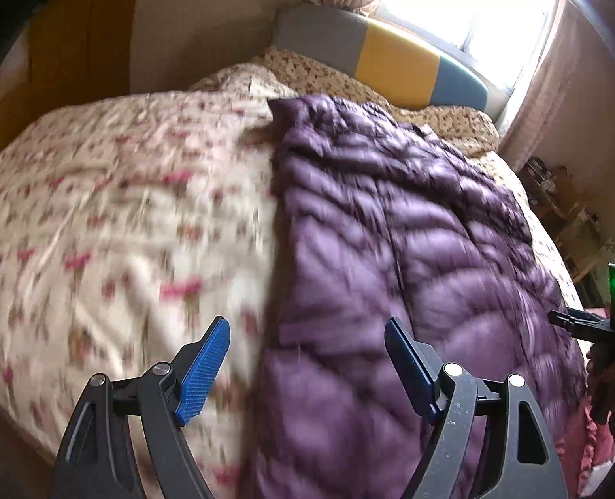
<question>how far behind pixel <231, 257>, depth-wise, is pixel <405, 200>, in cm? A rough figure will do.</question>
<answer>The offset in depth of pixel <405, 200> relative to pixel <231, 257> is 7 cm.</answer>
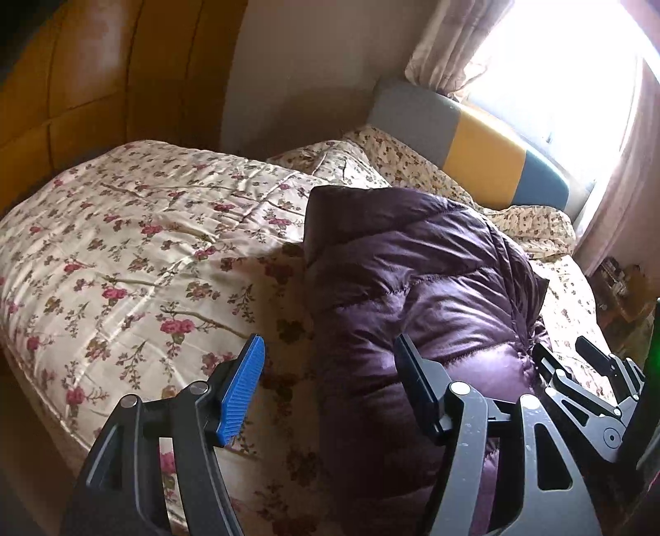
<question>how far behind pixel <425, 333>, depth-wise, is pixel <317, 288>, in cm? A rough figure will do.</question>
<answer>The offset in depth of pixel <317, 288> relative to pixel <425, 333> is 6 cm.</answer>
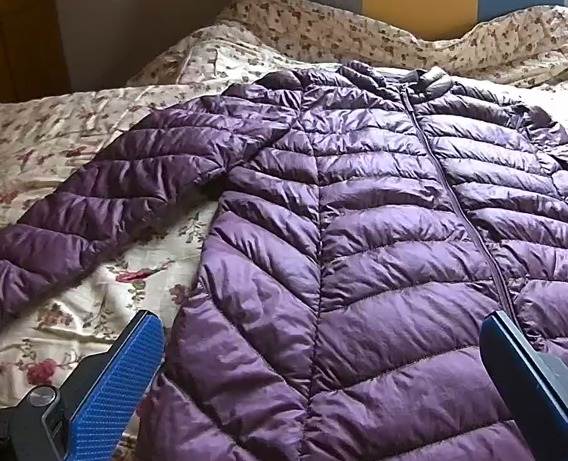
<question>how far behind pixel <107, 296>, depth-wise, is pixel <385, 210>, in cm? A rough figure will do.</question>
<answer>The offset in depth of pixel <385, 210> relative to pixel <107, 296> is 4 cm.</answer>
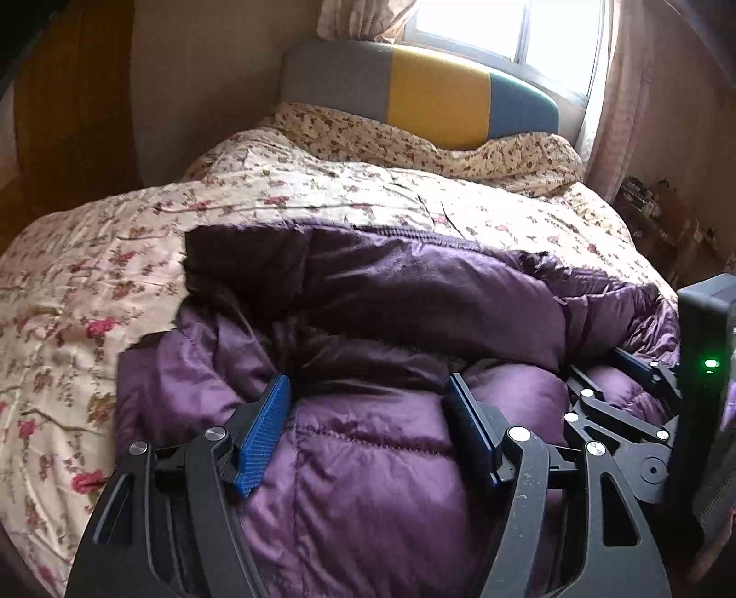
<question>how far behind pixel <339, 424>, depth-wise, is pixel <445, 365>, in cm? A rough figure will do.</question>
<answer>The offset in depth of pixel <445, 365> relative to pixel <339, 424> is 3 cm.</answer>
